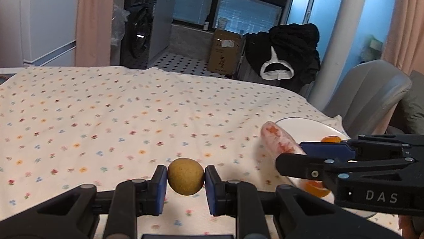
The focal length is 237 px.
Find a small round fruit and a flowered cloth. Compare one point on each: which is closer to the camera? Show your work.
Small round fruit: at (184, 180), depth ~ 14.4 cm
Flowered cloth: at (94, 125), depth ~ 31.1 cm
Comparison: 14.4 < 31.1
Answer: small round fruit
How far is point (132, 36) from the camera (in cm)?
165.6
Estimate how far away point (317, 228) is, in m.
0.058
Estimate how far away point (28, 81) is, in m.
0.374
